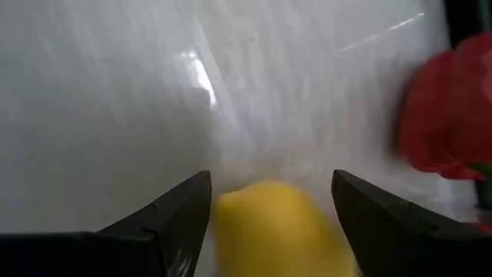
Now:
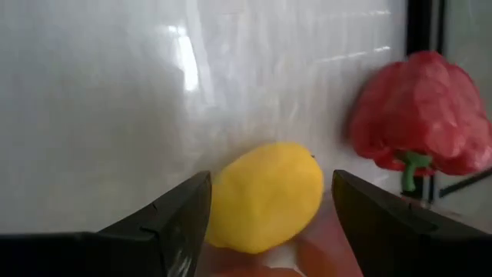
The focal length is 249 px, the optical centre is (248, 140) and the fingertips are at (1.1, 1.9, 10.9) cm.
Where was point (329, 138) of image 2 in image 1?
[377, 153]
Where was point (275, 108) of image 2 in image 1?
[308, 134]
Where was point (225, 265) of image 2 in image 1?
out of view
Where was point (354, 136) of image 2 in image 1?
[408, 147]
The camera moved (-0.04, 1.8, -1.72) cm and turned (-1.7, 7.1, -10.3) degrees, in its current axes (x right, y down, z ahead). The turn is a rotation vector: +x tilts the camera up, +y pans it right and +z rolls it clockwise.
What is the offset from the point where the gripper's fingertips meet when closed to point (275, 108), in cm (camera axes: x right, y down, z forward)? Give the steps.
Match in image 1: (308, 134)
Lens distortion: small
Corrected for the turn = (308, 134) rotated by (1.7, -7.1, 10.3) degrees = (277, 135)
Parallax in y = 135 - 108 = 27 px
Pixels from centre = 135 - 140 = -5 px
Depth = (focal length * move down - pixels from centre * move ahead) / parallax = (249 * 1.8 - (-5) * (-1.72)) / 27 = (448.2 - 8.6) / 27 = 439.6 / 27 = 16.3 cm
Right of the camera = (x - centre x) * depth / focal length = (275 - 248) * 16.3 / 249 = 1.8 cm
Down from the camera = (y - centre y) * depth / focal length = (108 - 140) * 16.3 / 249 = -2.1 cm
Offset = (right, down, depth) - fingertips = (1.8, -2.1, 16.3) - (1.1, 1.9, 10.9) = (0.7, -4.0, 5.4) cm
Between the fingers? no
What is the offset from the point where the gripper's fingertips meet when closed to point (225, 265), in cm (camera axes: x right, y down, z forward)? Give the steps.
Match in image 1: out of view, so can't triangulate
Estimated depth ~ 15.3 cm
Right of the camera = (x - centre x) * depth / focal length = (225 - 248) * 15.3 / 249 = -1.4 cm
Down from the camera = (y - centre y) * depth / focal length = (265 - 140) * 15.3 / 249 = 7.7 cm
Offset = (right, down, depth) - fingertips = (-1.4, 7.7, 15.3) - (1.1, 1.9, 10.9) = (-2.5, 5.8, 4.4) cm
Between the fingers? no
